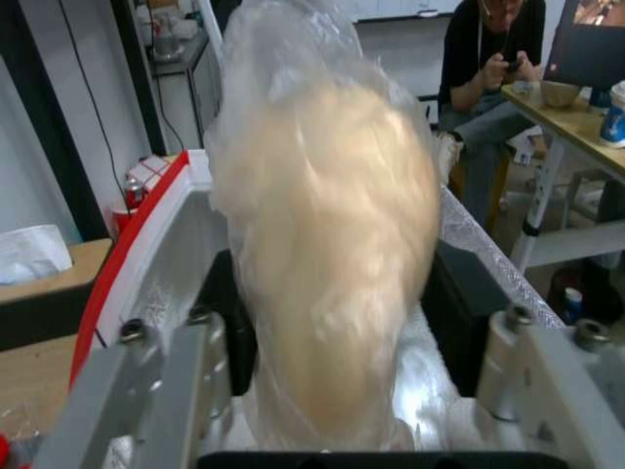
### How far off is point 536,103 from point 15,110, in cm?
Approx. 151.7 centimeters.

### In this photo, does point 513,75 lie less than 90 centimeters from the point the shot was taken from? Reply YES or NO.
NO.

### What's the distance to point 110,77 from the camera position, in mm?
Approx. 927 millimeters.

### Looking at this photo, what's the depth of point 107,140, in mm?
Approx. 903 millimeters.

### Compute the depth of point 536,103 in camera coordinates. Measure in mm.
Approx. 1132 millimeters.

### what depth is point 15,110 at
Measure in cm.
Approx. 63.5 centimeters.

